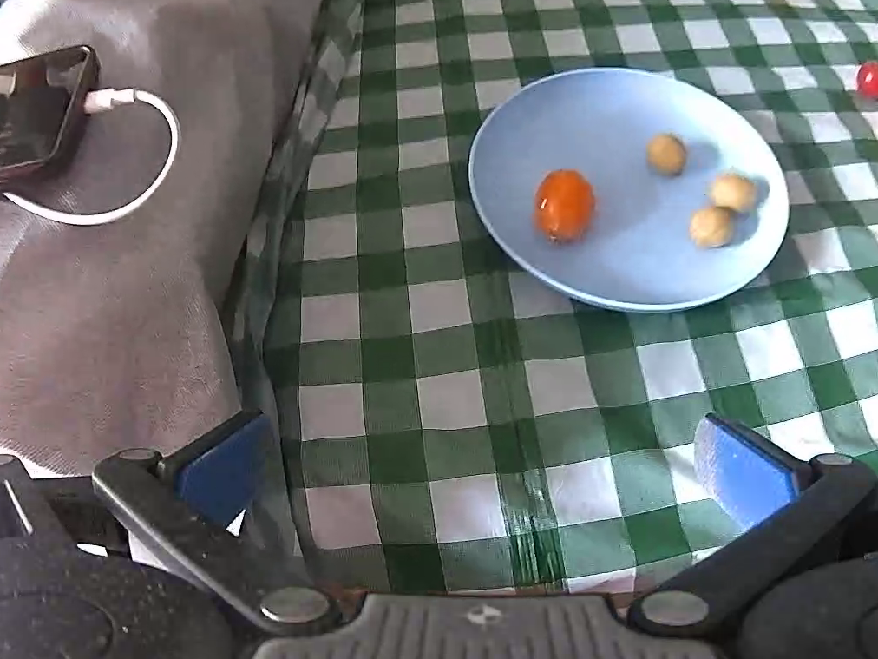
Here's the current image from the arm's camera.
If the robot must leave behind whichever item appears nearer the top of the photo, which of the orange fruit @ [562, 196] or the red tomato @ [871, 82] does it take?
the orange fruit
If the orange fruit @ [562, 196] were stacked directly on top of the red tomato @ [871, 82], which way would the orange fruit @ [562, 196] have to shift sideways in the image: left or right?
right
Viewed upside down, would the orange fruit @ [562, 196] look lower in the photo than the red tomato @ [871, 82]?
no
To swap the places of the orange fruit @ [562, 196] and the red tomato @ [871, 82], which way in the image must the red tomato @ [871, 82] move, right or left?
left
